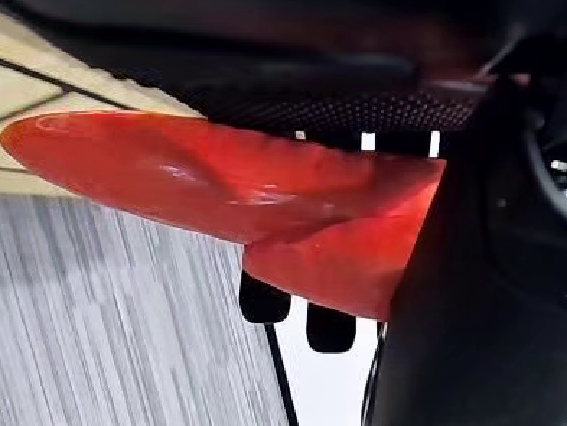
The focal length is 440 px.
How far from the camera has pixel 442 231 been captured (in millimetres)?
69

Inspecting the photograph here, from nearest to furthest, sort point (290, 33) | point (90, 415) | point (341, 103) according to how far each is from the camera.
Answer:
point (290, 33)
point (341, 103)
point (90, 415)

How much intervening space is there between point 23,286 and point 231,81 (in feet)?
3.390

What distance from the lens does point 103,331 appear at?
1115 mm

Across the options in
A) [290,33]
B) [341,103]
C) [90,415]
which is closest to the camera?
[290,33]

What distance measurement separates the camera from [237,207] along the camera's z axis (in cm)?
11.5

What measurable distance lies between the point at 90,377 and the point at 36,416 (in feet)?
0.485

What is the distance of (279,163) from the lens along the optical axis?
0.109 metres

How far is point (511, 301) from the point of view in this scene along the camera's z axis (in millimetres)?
59

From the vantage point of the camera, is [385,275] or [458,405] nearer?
[458,405]

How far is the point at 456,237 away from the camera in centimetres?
6.5

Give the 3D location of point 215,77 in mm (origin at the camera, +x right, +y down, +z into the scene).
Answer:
(-9, -20, 69)

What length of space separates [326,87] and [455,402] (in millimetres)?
56

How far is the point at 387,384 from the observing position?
0.081 metres

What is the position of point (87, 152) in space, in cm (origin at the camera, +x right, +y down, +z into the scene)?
(-4.7, -1.4, 12.2)

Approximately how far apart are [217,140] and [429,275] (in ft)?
0.211

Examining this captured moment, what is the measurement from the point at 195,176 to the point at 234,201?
0.011 m

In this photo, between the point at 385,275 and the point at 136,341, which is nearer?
the point at 385,275

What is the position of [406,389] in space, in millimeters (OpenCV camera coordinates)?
(22, 33, 76)

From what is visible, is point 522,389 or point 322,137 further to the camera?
point 322,137

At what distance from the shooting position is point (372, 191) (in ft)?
0.338

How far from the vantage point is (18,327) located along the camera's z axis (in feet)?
3.033
